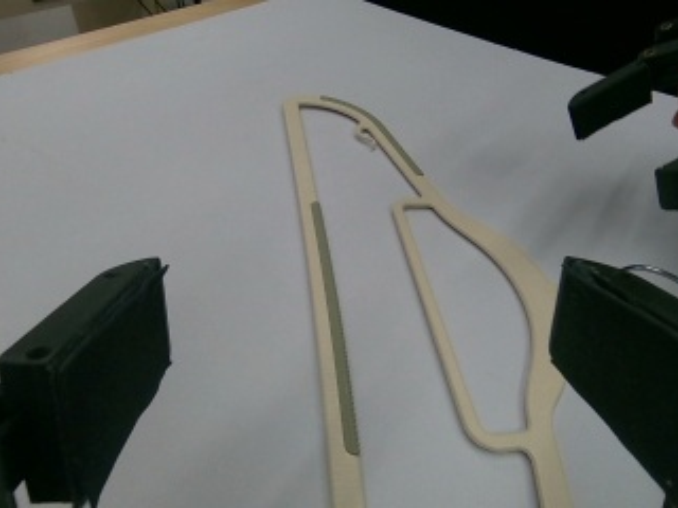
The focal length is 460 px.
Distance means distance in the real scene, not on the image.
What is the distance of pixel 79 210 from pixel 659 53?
31.6 cm

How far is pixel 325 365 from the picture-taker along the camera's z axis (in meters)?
0.198

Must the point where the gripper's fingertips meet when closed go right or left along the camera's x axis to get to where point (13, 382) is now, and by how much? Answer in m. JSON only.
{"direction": "left", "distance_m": 0.047}

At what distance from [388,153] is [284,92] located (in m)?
0.116

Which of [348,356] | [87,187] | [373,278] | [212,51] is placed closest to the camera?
[348,356]

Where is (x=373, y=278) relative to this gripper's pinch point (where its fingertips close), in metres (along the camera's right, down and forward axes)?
(0.015, 0.005, 0.126)

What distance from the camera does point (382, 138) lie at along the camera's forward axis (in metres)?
0.333

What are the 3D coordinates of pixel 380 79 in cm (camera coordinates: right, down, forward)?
(3.6, -15.5, 40.9)

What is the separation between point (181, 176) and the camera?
0.285 meters

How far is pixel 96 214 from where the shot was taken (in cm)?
25.4

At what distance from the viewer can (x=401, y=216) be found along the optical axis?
27.4 cm

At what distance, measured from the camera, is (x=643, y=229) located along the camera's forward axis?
29.0cm

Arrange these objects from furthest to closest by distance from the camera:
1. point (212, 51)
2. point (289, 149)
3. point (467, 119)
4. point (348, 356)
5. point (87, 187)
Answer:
point (212, 51) > point (467, 119) > point (289, 149) > point (87, 187) > point (348, 356)

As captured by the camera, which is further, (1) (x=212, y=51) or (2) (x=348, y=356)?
(1) (x=212, y=51)

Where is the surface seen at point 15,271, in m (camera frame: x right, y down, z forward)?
(-0.161, 0.009, 0.219)

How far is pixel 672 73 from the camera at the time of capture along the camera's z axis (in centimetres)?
23.5

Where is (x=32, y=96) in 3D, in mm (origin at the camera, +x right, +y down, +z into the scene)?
(-236, -122, 338)

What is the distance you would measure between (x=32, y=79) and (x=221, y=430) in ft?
1.130

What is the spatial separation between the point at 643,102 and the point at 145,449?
288 millimetres

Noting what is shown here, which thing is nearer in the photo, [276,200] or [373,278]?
[373,278]

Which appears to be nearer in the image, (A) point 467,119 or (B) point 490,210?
(B) point 490,210

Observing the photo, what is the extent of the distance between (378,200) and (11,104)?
28.3cm

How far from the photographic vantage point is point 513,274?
248 mm

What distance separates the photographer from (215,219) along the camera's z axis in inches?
10.25

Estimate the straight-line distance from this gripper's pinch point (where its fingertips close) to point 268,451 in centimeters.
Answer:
9.4

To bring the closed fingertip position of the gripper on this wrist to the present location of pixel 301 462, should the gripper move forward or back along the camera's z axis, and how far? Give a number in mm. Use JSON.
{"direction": "forward", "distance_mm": 57}

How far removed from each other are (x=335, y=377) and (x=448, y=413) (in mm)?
48
